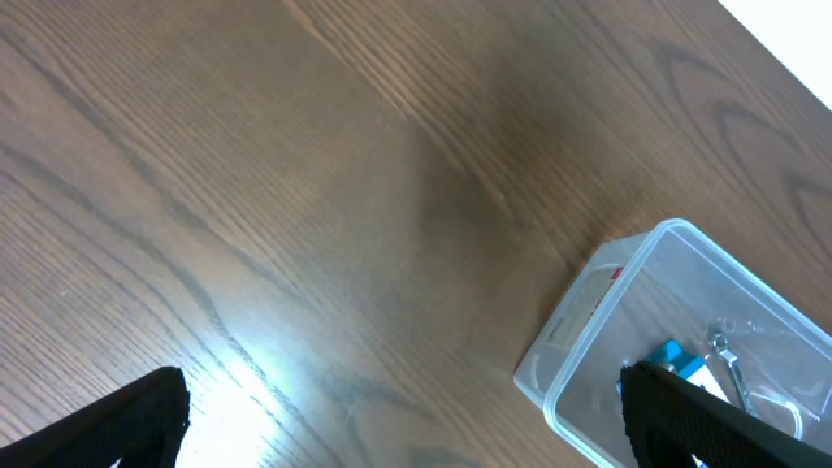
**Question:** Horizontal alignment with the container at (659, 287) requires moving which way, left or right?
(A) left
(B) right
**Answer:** B

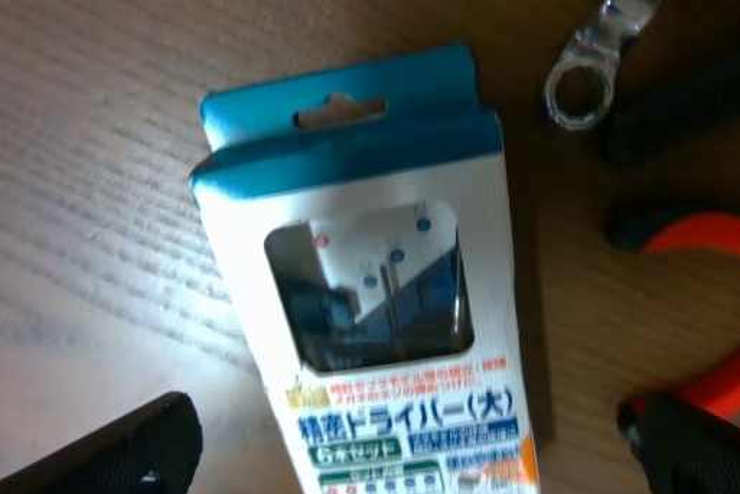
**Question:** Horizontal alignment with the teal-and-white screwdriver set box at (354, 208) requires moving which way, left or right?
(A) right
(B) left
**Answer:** B

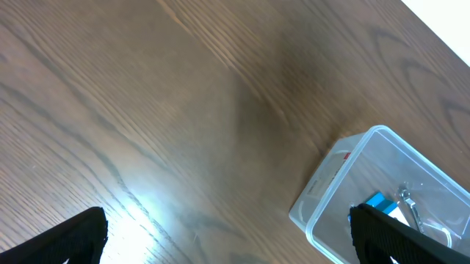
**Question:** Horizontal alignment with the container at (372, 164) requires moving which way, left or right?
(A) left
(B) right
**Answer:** B

